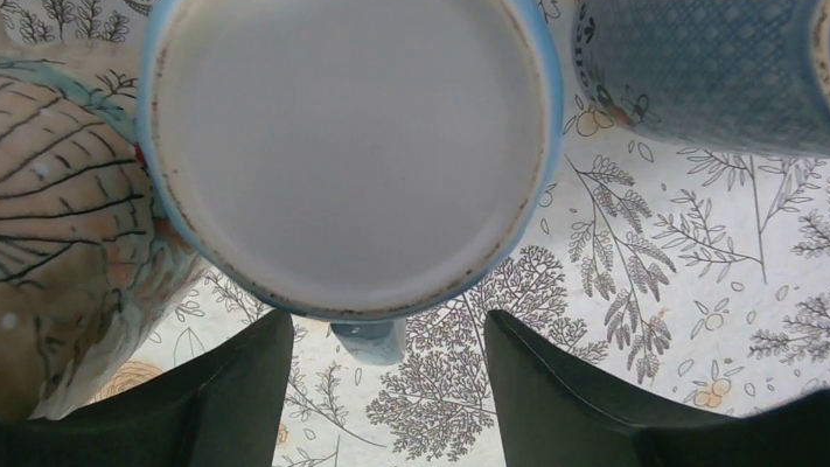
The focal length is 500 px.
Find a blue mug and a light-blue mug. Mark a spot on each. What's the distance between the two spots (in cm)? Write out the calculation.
Blue mug: at (734, 55), depth ~ 10.1 cm
Light-blue mug: at (349, 92), depth ~ 8.5 cm
Gap in the image plane ~ 7.8 cm
Depth gap = 10.1 - 8.5 = 1.6 cm
Total distance = sqrt(gap in the image plane**2 + depth gap**2) = sqrt(7.8**2 + 1.6**2) = 8.0 cm
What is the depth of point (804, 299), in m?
0.210
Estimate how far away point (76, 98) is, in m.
0.113
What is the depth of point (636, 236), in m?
0.196
